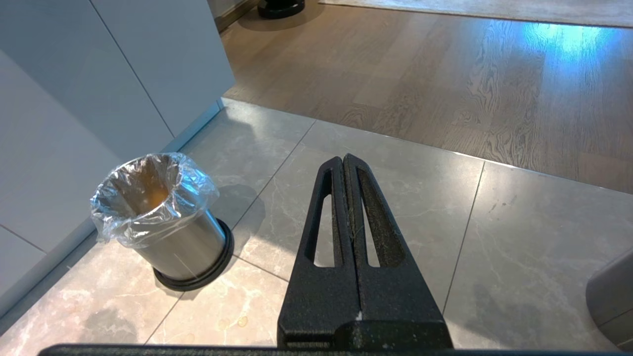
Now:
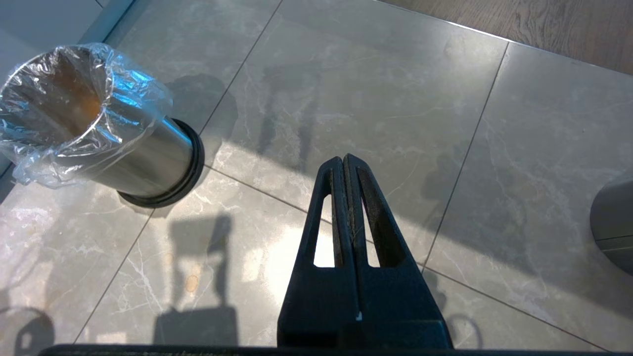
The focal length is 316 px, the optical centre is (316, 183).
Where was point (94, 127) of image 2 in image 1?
[163, 204]
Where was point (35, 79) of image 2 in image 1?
[127, 175]
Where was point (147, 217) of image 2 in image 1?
[176, 299]
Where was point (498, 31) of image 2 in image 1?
[475, 154]
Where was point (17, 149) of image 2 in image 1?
[106, 218]
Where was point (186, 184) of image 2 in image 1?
[215, 270]
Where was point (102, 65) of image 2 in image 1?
[176, 165]
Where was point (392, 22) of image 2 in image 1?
[391, 148]
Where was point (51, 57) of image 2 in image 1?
[142, 161]
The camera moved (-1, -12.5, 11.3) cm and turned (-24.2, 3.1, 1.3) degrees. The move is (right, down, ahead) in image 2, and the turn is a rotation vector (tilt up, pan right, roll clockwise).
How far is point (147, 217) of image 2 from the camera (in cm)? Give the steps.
Same point in image 1: (176, 299)
Lens distortion: small
Corrected for the turn = (176, 299) rotated by (24.2, -3.1, -1.3) degrees = (165, 165)
Disparity in y = 165 - 217 = -52 px
Pixels from centre = 165 - 183 = -18 px
Depth = (focal length * move down - pixels from centre * move ahead) / disparity = (316 * (-12.5) - (-18) * 11.3) / (-52) = (-3950 - (-203.4)) / (-52) = -3746.6 / (-52) = 72.0 cm
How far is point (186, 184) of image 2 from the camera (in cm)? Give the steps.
Same point in image 1: (215, 270)
Lens distortion: small
Corrected for the turn = (215, 270) rotated by (24.2, -3.1, -1.3) degrees = (199, 137)
Disparity in y = 137 - 184 = -47 px
Pixels from centre = 137 - 183 = -46 px
Depth = (focal length * move down - pixels from centre * move ahead) / disparity = (316 * (-12.5) - (-46) * 11.3) / (-47) = (-3950 - (-519.8)) / (-47) = -3430.2 / (-47) = 73.0 cm
